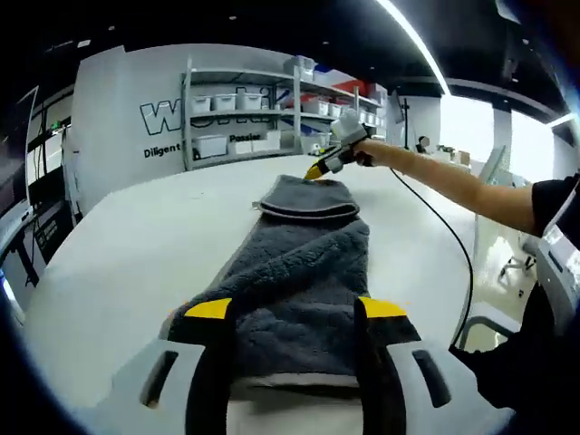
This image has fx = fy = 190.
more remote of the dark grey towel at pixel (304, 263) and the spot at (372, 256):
the spot at (372, 256)
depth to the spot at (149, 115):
1.71 m
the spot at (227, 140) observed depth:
2.57 m
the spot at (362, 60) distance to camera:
2.99 m
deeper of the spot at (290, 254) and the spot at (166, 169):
the spot at (166, 169)
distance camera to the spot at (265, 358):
0.11 m
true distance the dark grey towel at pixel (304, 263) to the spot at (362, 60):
4.74 m
